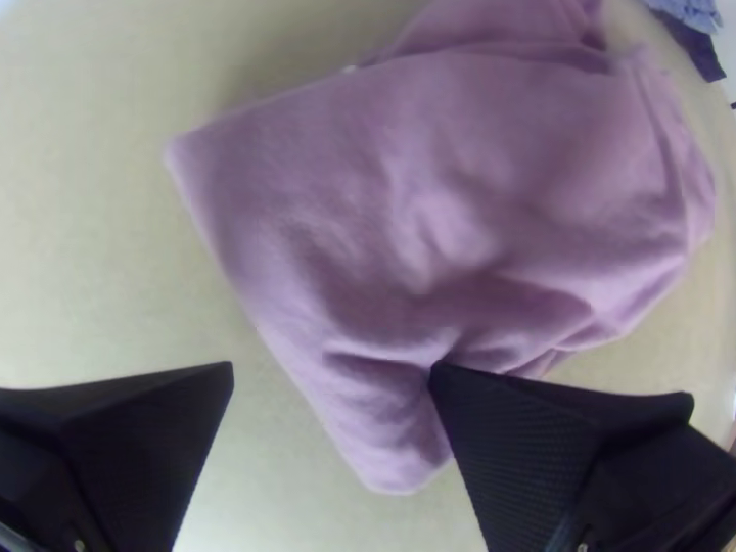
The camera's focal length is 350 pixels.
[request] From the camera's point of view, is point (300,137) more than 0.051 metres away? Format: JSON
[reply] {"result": true}
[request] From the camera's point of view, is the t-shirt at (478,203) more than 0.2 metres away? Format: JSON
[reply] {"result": false}
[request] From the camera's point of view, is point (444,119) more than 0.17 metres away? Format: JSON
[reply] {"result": false}
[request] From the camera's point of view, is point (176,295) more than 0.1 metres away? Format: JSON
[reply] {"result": true}
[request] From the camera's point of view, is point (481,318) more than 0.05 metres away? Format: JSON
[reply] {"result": true}
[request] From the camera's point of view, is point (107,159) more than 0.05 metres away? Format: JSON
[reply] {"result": true}
